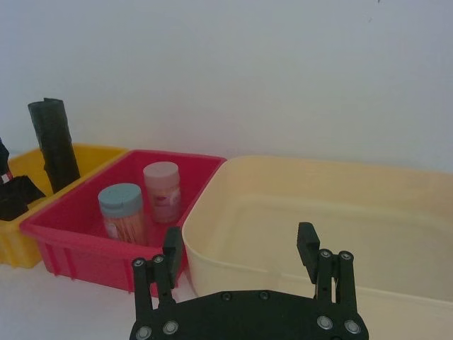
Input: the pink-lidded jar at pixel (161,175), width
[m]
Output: approx. 0.043 meters
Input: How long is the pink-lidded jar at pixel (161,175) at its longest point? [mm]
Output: approx. 88 millimeters
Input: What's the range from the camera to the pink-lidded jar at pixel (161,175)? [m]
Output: approx. 0.372 meters
